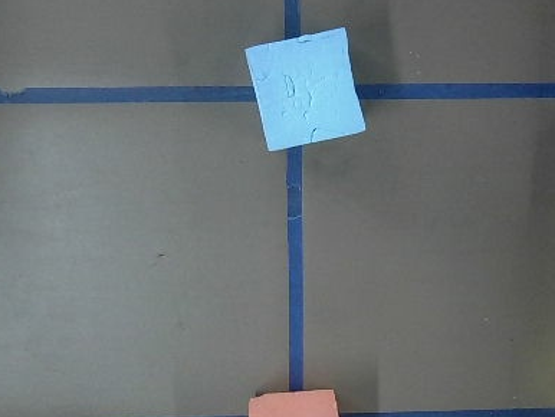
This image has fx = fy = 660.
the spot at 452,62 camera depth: 17 in
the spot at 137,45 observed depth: 17 in
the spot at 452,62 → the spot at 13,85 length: 11 in
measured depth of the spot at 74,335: 19 in
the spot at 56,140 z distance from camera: 18 in
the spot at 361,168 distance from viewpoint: 18 in
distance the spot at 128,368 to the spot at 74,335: 2 in
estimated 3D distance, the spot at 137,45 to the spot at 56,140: 3 in
